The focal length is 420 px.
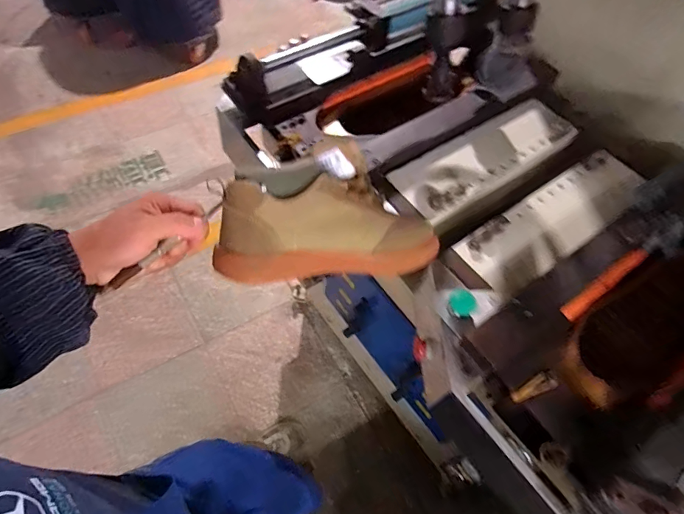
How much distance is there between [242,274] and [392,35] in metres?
0.66

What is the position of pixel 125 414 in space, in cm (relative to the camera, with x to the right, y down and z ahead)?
(-72.1, 52.6, 136.4)

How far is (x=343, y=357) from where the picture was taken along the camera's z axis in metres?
1.49

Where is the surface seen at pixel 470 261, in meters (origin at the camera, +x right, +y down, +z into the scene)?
(0.202, 0.008, 0.684)

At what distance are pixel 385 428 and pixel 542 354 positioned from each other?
34.50 inches

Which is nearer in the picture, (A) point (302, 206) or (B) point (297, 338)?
(A) point (302, 206)

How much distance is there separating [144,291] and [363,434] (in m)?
0.96

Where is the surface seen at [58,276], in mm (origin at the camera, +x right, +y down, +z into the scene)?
(-261, 18, 376)

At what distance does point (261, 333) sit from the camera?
1.55 meters

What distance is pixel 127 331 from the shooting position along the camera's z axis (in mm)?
1499

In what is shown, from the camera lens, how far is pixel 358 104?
2.979 feet

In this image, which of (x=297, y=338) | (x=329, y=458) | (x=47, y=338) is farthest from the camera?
(x=297, y=338)

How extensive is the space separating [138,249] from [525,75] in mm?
736

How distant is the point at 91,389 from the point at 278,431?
654 millimetres

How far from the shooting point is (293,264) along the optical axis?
1.473 feet

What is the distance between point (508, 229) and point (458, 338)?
8.95 inches

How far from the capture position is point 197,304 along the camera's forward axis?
1577mm

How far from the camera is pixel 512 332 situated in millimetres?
619

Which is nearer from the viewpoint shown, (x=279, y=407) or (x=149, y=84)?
(x=279, y=407)

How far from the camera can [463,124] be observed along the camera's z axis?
2.746ft

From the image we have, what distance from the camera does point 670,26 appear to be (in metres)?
0.82

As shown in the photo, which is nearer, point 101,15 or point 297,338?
point 297,338

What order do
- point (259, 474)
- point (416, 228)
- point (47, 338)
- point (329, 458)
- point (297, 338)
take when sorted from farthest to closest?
point (297, 338)
point (329, 458)
point (259, 474)
point (416, 228)
point (47, 338)
